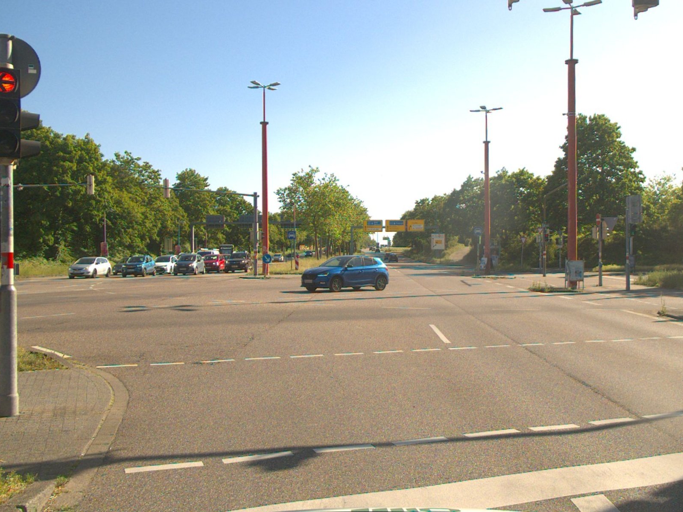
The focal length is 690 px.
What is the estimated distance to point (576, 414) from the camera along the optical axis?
6830 millimetres

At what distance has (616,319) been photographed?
1638 cm

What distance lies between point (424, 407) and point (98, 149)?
64854mm

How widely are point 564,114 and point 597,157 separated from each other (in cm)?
3487

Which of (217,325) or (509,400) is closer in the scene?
(509,400)

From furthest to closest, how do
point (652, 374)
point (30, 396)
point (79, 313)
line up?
point (79, 313) → point (652, 374) → point (30, 396)

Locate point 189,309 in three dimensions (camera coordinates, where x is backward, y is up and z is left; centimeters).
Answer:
(-1924, -141, 419)

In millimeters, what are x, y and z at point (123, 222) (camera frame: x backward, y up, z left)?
(-75481, 3520, 23517)

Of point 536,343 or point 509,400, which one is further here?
point 536,343

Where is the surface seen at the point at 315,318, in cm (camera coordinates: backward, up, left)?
(-1635, -142, 61)

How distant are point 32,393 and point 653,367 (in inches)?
318

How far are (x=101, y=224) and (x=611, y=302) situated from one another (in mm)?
62335

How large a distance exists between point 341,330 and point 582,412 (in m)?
7.75

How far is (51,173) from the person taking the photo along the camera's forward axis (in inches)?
2499

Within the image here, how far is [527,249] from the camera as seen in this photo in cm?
7701

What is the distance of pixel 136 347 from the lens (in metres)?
11.7

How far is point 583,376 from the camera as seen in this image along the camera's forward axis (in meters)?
8.90

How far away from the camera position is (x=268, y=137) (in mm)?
48213

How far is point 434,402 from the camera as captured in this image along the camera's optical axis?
287 inches

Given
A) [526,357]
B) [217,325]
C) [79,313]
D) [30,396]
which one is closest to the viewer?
[30,396]

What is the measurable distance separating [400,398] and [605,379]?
2934 millimetres

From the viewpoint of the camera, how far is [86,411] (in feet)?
23.0

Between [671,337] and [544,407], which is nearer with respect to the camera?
[544,407]
